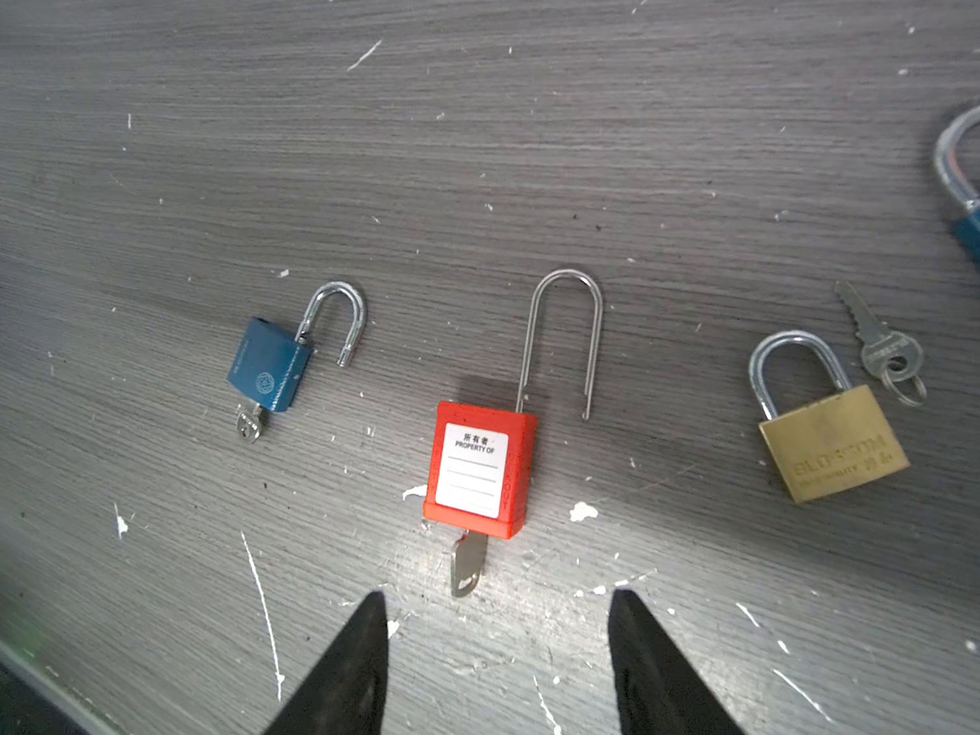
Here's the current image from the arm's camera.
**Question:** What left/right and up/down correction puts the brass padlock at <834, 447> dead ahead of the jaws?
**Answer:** right 112 mm, up 0 mm

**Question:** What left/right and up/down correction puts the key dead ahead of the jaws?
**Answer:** right 133 mm, up 24 mm

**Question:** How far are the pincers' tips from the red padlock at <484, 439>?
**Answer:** around 81 mm

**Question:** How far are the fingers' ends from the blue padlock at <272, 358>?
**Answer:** around 178 mm

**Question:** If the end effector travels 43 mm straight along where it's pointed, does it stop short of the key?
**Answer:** yes

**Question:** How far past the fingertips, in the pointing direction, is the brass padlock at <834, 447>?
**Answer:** around 54 mm

